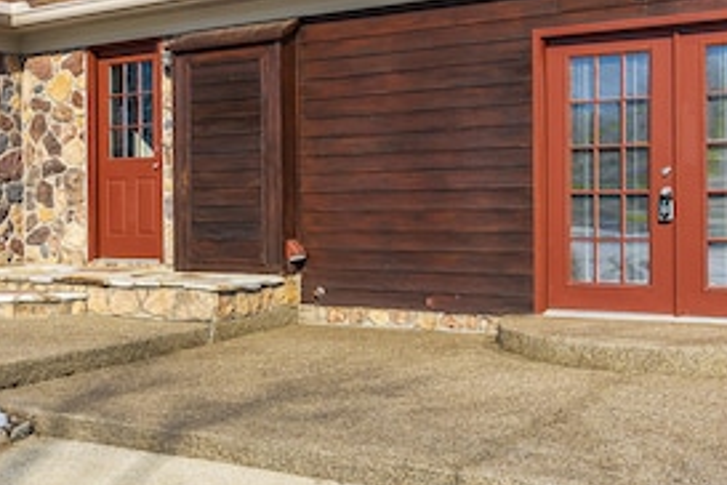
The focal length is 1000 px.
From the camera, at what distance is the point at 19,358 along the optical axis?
5529 millimetres

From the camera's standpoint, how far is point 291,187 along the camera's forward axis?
8282 mm

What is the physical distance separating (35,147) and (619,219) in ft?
18.3

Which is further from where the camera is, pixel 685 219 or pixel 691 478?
pixel 685 219

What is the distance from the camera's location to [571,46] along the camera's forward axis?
7.36 meters

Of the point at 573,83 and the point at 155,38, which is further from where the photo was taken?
the point at 155,38

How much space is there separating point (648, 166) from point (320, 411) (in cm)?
341

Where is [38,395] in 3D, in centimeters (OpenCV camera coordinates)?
(-170, 81, 510)

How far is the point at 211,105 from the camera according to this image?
8.39 meters

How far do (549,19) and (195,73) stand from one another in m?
2.96

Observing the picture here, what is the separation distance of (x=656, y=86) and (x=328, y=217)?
264 centimetres

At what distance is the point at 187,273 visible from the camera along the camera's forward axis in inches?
333

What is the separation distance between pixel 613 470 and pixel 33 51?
7544mm

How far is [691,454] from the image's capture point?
422 centimetres

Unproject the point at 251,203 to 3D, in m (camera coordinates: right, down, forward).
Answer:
(-0.93, -0.32, 8.28)

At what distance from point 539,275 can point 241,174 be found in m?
2.53

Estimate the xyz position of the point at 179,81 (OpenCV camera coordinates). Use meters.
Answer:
(-1.59, -1.40, 8.53)

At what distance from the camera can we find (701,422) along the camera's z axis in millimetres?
4776

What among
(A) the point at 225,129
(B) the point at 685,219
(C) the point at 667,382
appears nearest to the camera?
(C) the point at 667,382

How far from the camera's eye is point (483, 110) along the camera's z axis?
24.9ft

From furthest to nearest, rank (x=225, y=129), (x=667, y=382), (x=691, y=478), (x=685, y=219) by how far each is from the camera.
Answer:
(x=225, y=129) → (x=685, y=219) → (x=667, y=382) → (x=691, y=478)

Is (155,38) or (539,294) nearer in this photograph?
(539,294)

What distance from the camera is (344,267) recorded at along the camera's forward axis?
26.9ft
